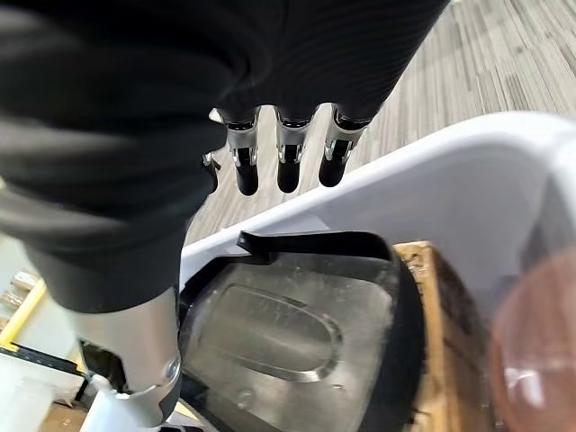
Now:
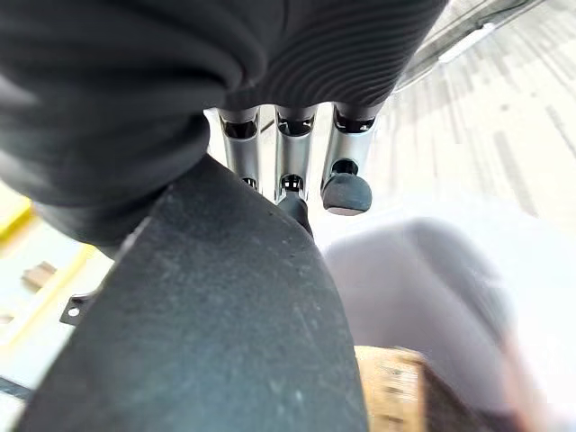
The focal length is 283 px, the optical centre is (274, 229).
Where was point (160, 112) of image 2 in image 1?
on the gripper
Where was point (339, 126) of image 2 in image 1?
on the gripper
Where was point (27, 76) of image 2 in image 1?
on the gripper
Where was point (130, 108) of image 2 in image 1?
on the gripper
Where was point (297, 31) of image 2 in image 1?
on the gripper
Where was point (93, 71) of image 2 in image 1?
on the gripper
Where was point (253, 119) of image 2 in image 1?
on the gripper
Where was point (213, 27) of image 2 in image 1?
on the gripper
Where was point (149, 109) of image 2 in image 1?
on the gripper
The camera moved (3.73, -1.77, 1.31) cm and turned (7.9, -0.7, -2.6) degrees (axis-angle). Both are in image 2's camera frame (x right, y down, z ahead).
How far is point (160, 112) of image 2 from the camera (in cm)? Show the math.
In image 1: it moves with the camera, so can't triangulate
Depth ≈ 4.9 cm
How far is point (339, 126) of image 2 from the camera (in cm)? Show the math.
In image 1: it moves with the camera, so can't triangulate
Depth ≈ 12.4 cm
